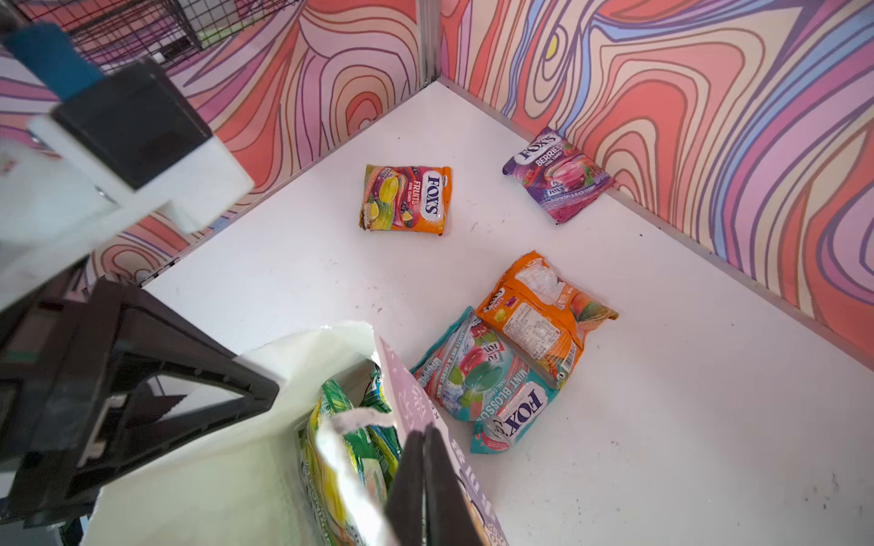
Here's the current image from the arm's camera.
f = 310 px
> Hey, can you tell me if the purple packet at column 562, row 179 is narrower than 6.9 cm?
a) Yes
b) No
b) No
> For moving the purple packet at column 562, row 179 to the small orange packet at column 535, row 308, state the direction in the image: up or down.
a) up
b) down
b) down
